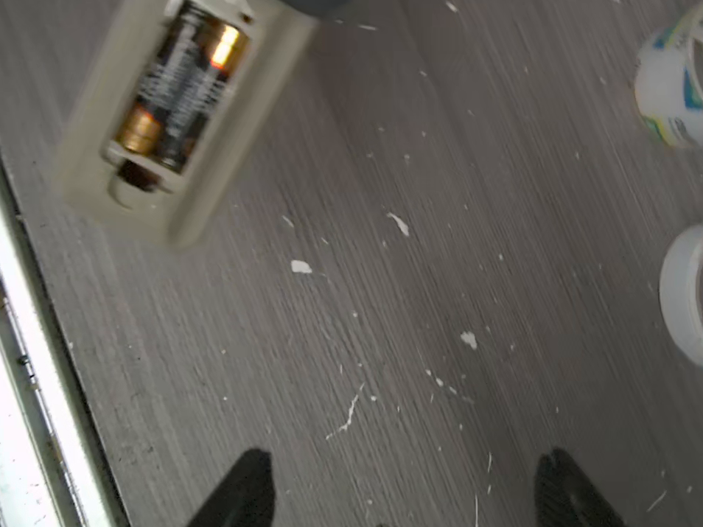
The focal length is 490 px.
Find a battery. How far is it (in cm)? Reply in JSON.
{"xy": [191, 114], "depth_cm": 14.9}
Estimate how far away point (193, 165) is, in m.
0.153
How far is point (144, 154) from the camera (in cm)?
15.1
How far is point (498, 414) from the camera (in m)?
0.290
